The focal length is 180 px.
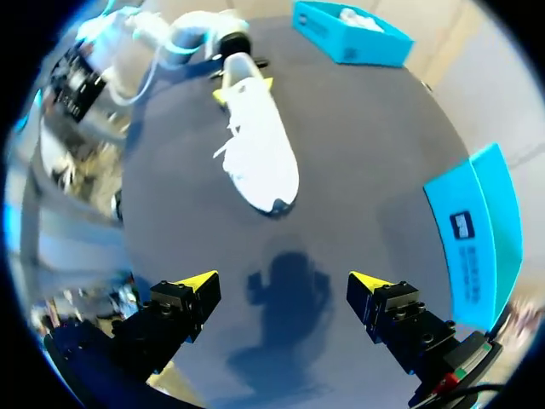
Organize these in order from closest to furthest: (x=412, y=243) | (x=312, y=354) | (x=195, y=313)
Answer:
1. (x=195, y=313)
2. (x=312, y=354)
3. (x=412, y=243)

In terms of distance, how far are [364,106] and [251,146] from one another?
300 millimetres

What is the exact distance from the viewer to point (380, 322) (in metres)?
0.07

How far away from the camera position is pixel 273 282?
0.870 ft

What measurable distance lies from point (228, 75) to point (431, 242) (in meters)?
0.51

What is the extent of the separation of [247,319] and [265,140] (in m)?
0.28

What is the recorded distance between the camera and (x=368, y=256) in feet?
0.89

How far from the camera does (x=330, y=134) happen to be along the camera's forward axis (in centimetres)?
31.8

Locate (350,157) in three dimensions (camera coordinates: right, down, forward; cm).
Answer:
(12.3, -9.8, 30.8)

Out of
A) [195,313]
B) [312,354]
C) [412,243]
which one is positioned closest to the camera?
[195,313]

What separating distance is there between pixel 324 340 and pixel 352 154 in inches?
13.38

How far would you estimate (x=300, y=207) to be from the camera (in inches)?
11.39

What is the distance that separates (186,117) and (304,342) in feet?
1.73

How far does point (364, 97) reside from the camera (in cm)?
34.3

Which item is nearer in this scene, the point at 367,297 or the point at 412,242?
the point at 367,297

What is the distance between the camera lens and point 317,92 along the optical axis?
34.4 centimetres

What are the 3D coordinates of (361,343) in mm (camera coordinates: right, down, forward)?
(141, 245, 237)

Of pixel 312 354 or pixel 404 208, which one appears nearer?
pixel 312 354

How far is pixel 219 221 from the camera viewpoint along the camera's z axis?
28.5 centimetres

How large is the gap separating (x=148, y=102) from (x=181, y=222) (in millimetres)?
433

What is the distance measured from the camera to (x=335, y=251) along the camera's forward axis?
0.27m

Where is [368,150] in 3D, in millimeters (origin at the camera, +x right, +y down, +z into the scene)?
(165, -116, 311)
